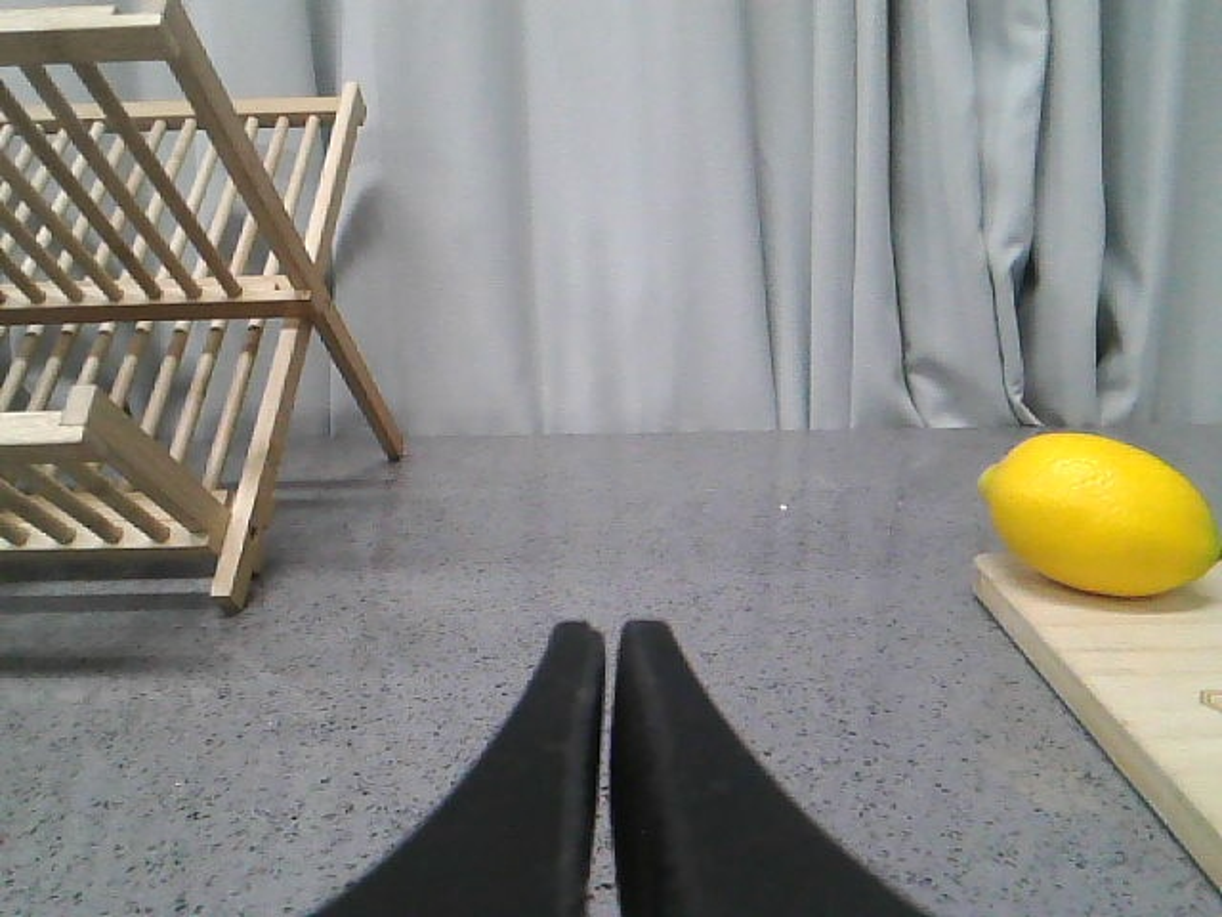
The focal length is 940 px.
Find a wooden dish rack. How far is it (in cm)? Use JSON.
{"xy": [155, 308], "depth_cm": 53.1}
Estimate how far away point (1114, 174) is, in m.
0.723
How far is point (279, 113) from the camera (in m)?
0.673
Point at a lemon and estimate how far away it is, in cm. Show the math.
Position in the image: (1102, 512)
Opposite edges: (1076, 588), (1125, 443)
Apparent span = sqrt((1125 - 1076)**2 + (588 - 443)**2) = 153 px
Real span ~ 6.2 cm
Depth = focal length * real span / apparent span = 940 * 6.2 / 153 = 38.1 cm
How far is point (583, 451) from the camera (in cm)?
73.2
